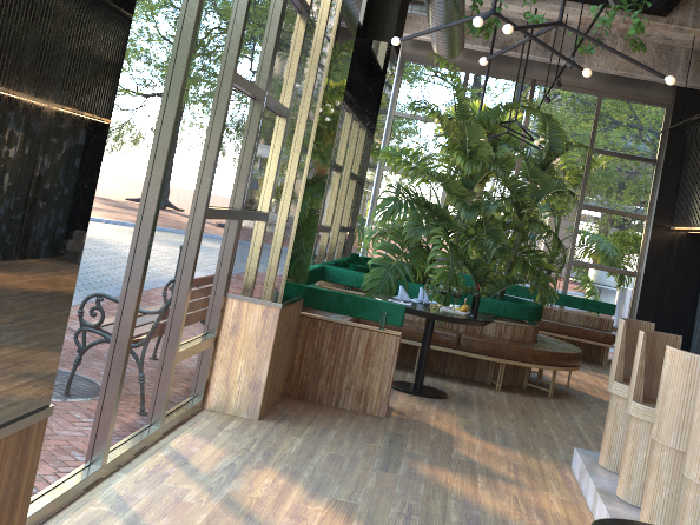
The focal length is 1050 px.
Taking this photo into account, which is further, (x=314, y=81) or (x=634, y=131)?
(x=634, y=131)

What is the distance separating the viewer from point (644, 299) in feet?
48.1

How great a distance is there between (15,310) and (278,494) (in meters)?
3.01

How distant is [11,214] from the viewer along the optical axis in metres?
2.58

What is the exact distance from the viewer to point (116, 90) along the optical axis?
3094 millimetres

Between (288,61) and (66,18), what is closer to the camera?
(66,18)

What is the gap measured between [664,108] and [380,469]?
995 cm

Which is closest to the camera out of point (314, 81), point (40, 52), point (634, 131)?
point (40, 52)

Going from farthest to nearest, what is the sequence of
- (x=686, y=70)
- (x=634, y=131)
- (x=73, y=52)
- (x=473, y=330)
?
(x=634, y=131)
(x=686, y=70)
(x=473, y=330)
(x=73, y=52)

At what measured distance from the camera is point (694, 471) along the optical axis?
4620 mm

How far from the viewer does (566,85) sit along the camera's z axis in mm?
14824

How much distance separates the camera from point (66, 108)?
109 inches

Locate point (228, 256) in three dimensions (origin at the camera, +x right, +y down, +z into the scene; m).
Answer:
(-0.81, -0.05, 7.03)

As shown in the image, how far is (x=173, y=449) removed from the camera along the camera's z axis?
6.00 m

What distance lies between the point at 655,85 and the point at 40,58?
13.3 meters

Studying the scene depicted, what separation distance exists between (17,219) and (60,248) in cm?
34

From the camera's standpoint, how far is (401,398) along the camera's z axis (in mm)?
8981

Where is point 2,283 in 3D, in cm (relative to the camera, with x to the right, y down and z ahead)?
(-86, 5, 263)

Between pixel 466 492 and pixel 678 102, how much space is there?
977 cm

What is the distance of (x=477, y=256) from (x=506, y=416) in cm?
264

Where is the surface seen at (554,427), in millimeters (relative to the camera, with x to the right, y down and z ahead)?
(1726, 1380, 9014)

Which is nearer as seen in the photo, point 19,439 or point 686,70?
point 19,439

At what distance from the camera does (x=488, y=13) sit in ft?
20.0
